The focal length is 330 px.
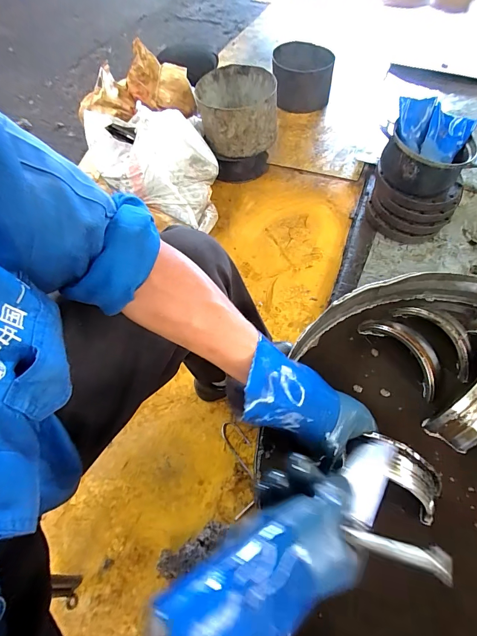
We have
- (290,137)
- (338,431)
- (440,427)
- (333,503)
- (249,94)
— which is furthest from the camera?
(290,137)

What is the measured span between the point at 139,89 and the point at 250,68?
0.394 meters

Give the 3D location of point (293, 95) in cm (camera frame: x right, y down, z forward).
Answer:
(24.7, -97.7, 139.3)

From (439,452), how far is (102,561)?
0.696 m

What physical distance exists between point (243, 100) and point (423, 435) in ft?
4.224

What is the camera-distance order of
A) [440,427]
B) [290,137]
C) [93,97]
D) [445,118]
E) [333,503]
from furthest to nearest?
[290,137]
[93,97]
[445,118]
[440,427]
[333,503]

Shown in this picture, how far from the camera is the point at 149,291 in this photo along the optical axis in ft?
1.138

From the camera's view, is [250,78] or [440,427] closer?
[440,427]

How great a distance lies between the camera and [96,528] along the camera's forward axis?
0.759 metres

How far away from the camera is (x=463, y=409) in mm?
431

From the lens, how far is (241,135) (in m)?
1.111

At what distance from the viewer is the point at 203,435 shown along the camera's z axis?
2.716 ft

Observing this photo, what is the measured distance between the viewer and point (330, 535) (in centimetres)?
25.7

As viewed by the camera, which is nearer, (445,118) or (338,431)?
(338,431)

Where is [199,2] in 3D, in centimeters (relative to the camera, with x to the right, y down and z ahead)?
(-22.9, -188.5, 190.5)

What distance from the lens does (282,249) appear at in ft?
3.647

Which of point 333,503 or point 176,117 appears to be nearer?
point 333,503

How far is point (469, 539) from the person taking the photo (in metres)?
0.389

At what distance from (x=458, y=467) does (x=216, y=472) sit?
0.516 meters

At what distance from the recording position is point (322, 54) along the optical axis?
133.8cm

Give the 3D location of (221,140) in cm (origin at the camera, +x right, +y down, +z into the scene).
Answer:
(-5.8, -63.1, 114.8)

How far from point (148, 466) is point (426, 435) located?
615 millimetres

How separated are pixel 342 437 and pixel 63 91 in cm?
202.7
